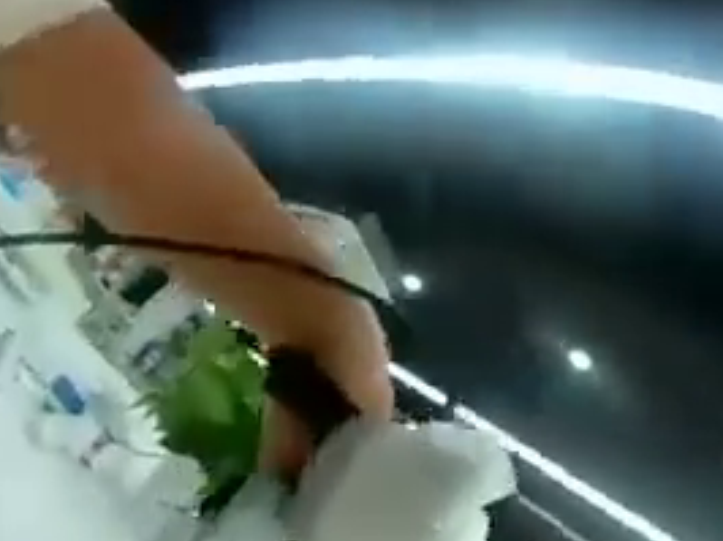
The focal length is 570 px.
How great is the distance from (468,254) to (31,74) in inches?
140.05

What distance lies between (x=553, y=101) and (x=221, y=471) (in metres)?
2.435

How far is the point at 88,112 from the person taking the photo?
234mm

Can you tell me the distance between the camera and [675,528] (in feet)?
11.152

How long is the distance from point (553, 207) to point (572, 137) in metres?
0.460

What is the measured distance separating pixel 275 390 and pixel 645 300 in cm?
292.3

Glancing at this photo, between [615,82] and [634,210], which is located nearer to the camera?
[615,82]

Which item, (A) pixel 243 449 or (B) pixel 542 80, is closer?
(A) pixel 243 449

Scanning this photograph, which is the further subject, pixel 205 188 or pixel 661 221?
pixel 661 221

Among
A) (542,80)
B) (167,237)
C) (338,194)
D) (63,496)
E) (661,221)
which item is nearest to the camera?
(167,237)

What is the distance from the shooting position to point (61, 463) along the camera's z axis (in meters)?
0.608

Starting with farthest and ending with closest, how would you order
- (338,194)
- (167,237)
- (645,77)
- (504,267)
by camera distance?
(338,194) → (504,267) → (645,77) → (167,237)

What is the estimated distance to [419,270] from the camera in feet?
13.716

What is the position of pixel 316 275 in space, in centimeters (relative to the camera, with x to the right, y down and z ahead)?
(-2.0, 0.2, 26.2)

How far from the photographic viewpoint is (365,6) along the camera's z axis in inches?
114.59

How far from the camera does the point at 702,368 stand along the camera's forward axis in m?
2.631

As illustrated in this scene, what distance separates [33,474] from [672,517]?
4.115 m

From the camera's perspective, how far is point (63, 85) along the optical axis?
0.749 feet

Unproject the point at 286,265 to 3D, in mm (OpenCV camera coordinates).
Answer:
(-33, -3, 253)

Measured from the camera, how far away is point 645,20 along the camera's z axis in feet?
6.146

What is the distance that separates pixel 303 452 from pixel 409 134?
11.118 ft

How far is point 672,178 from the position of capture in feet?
7.467

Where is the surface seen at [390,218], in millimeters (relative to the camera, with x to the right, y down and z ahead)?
(204, -373, 4131)
